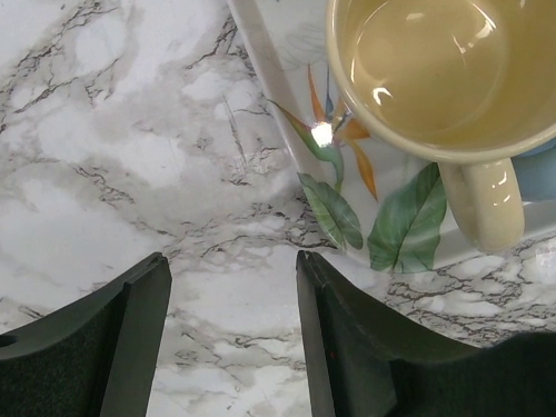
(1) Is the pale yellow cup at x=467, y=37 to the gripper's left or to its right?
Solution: right
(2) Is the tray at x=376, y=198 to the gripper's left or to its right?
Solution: right
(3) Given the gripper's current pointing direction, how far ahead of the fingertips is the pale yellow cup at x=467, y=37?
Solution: 103 millimeters
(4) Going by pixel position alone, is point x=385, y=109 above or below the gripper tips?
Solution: above
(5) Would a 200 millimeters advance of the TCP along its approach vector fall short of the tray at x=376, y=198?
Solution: no
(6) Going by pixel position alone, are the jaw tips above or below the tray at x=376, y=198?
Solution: below
